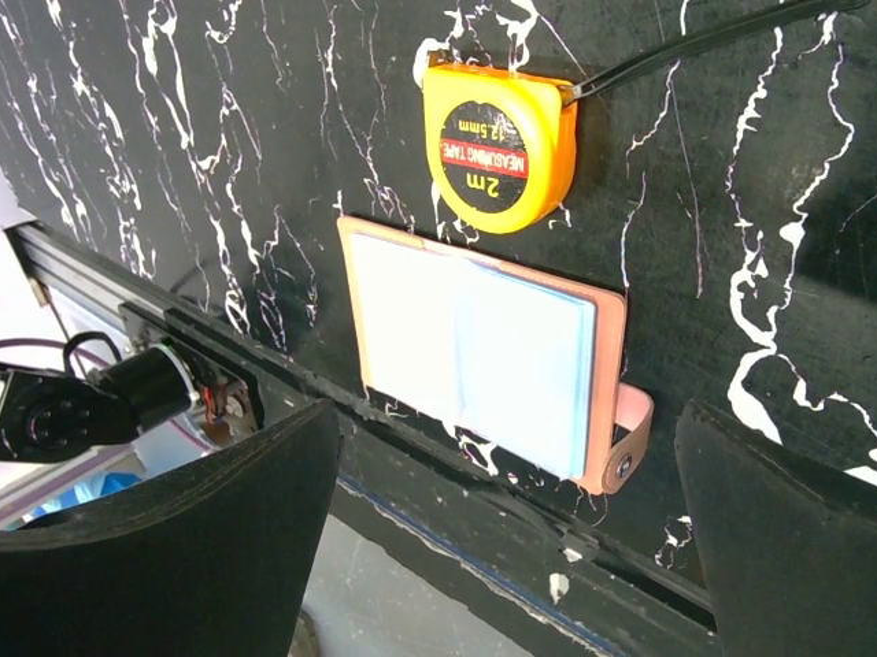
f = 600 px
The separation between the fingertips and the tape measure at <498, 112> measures 11 cm.
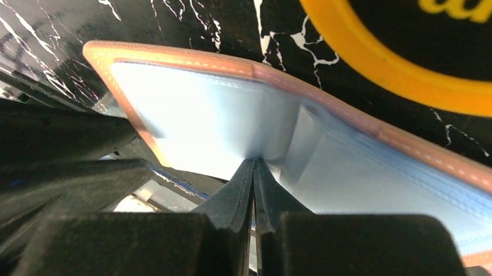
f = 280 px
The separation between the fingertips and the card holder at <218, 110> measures 5 cm.
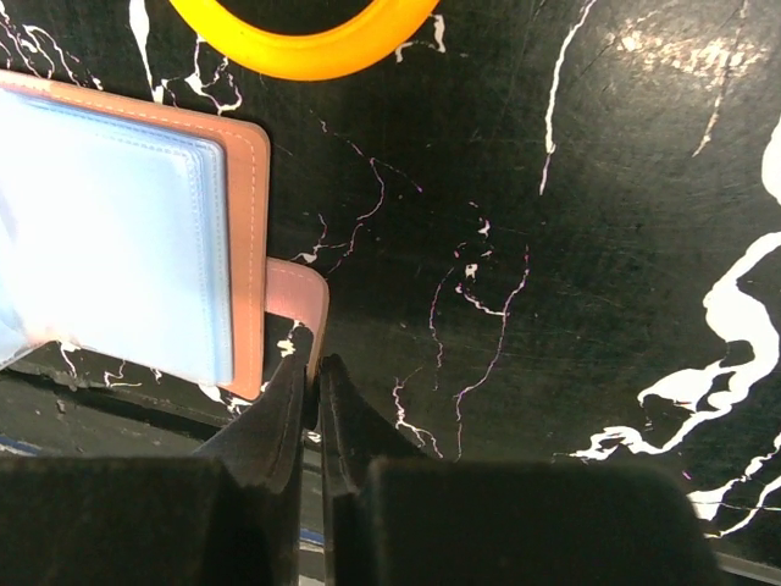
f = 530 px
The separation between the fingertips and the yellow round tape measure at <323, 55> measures 8 cm.
